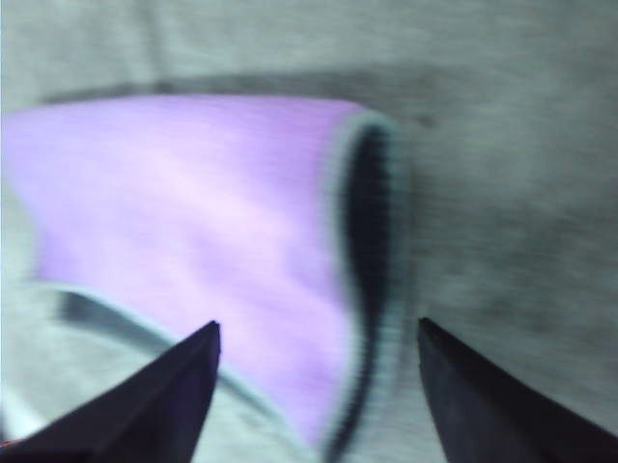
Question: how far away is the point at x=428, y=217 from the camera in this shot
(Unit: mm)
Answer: I'd estimate 119 millimetres.

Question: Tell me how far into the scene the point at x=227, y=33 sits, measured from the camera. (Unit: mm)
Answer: I'd say 151 millimetres.

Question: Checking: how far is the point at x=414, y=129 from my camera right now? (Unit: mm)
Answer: 116 millimetres or so.

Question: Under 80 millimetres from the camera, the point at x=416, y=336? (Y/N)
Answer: N.

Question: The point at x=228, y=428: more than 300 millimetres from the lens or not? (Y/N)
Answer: N.

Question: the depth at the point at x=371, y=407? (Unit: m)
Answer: It's roughly 0.139 metres from the lens.

